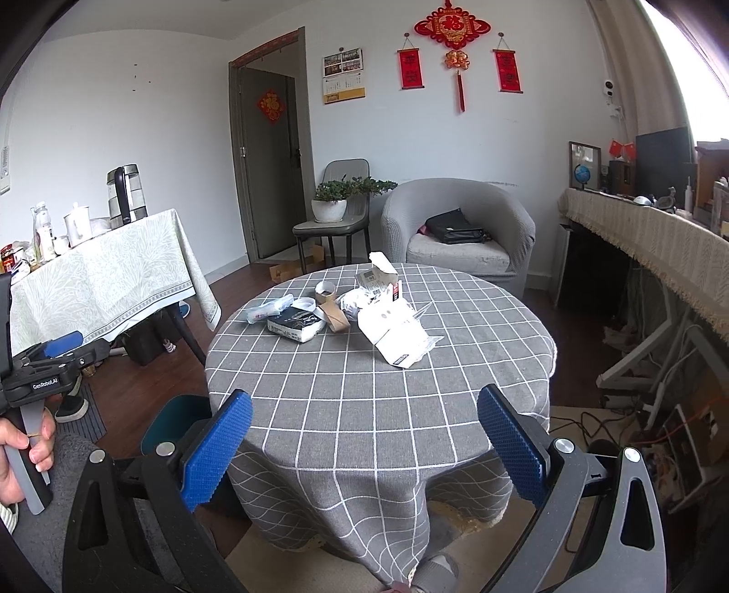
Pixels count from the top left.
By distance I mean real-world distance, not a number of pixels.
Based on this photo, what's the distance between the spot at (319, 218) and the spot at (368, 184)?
Approx. 0.4 meters
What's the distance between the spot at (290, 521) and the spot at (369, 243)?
Approx. 1.8 meters
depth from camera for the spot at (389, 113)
Approx. 1.5 meters
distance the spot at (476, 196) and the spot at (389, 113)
Approx. 0.8 meters
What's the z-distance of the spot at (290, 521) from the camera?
Approx. 0.3 meters
